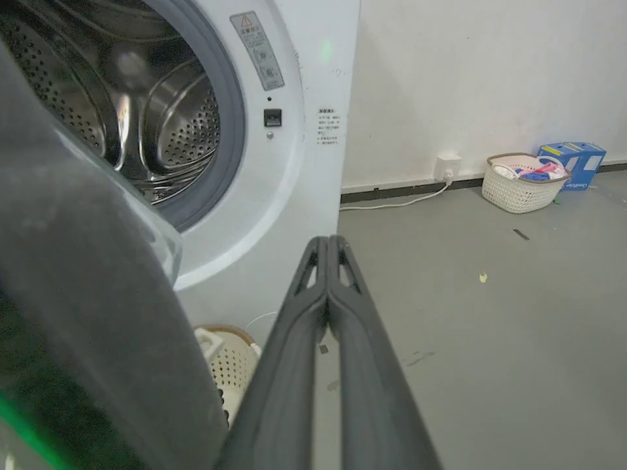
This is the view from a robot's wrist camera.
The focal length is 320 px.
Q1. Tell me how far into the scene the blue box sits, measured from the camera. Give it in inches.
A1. 48.0 in

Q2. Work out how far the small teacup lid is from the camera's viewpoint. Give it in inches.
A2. no small teacup lid visible

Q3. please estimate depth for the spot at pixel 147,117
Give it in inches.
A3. 26.9 in

